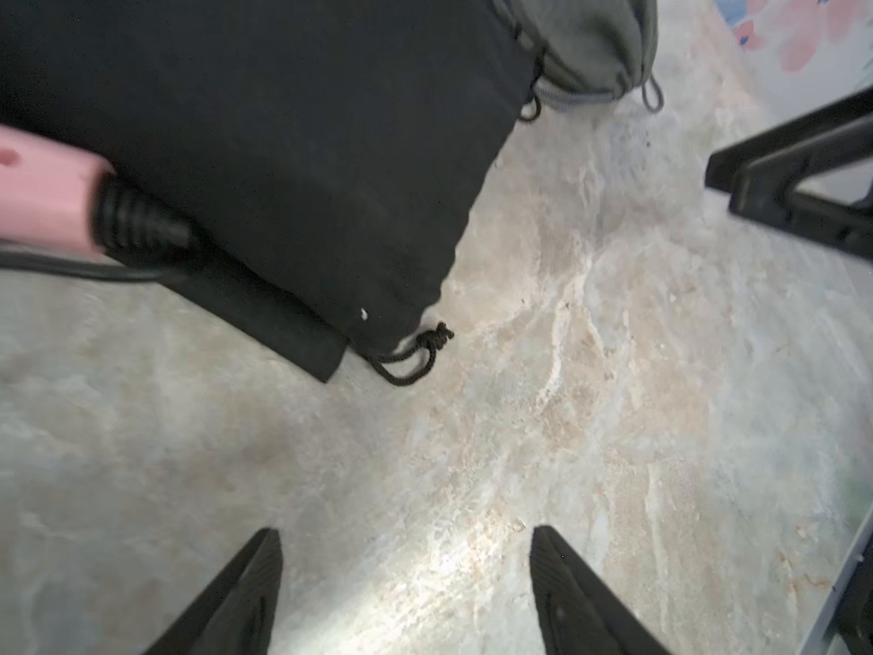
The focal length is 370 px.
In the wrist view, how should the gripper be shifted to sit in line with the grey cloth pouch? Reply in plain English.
Jog 122 mm to the right and 140 mm up.
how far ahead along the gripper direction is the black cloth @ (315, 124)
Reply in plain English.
86 mm forward.
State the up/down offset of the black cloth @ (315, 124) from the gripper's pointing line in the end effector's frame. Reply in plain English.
It's 91 mm up.
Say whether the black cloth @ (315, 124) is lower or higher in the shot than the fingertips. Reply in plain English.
The black cloth @ (315, 124) is higher in the shot.
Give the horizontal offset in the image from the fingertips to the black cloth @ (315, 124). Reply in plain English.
About 33 mm to the left.
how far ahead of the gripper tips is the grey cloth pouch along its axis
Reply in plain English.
Close to 236 mm.
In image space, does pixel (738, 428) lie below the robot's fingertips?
No.
